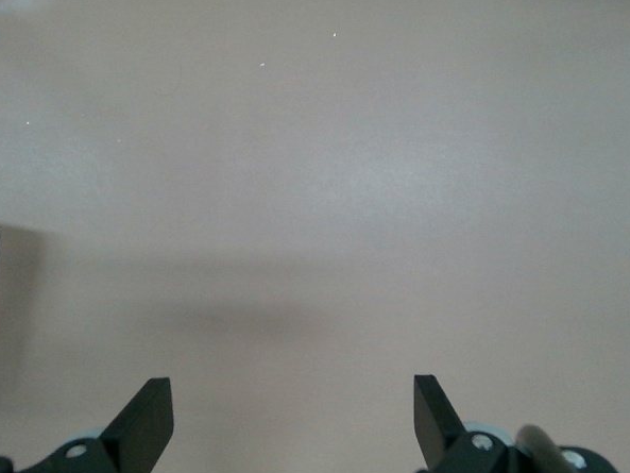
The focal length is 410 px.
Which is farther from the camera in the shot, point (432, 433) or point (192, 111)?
point (192, 111)

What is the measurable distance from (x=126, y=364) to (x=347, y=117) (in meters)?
0.497

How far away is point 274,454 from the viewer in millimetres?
628

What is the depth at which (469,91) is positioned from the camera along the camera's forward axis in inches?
23.27

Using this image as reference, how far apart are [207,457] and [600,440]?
599 mm

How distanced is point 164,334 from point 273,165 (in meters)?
0.302

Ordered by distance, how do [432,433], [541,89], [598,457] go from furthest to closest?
1. [541,89]
2. [432,433]
3. [598,457]

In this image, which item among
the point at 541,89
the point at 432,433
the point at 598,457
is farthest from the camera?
the point at 541,89

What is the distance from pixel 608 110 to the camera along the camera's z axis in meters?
0.587

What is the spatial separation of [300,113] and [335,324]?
316 mm

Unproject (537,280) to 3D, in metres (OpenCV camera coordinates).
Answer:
(0.330, 0.065, 0.604)

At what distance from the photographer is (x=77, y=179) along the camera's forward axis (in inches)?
24.09

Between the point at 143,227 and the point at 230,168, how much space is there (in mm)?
157

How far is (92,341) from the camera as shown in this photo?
0.626m

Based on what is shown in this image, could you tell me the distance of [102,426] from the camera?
2.066ft

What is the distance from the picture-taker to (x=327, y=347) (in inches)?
24.29

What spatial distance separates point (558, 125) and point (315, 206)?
0.375 m

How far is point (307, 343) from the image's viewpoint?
61.7 centimetres

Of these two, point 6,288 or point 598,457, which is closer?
point 598,457

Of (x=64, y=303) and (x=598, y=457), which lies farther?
(x=64, y=303)

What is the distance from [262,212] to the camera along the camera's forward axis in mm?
608

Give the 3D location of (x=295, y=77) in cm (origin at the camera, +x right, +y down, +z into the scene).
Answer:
(-2.8, -23.2, 59.6)

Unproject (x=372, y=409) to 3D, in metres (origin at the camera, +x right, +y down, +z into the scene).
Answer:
(0.087, 0.262, 0.621)
